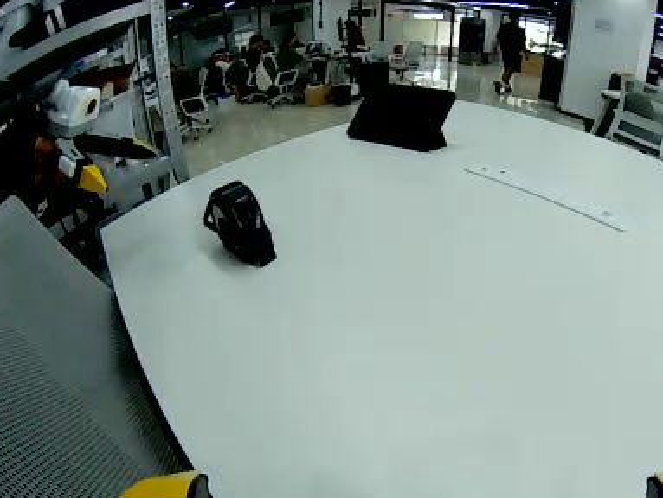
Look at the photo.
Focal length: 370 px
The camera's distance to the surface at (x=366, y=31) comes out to 5451mm.
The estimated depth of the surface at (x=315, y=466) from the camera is 225mm.
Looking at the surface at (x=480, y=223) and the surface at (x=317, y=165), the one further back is the surface at (x=317, y=165).
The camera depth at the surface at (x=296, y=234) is 493mm.
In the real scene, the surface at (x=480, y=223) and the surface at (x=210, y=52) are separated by 6254mm, point to point.
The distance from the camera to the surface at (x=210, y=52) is 5270mm.
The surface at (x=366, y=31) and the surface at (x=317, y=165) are 5923mm apart.
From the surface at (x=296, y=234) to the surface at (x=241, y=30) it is 6328mm.
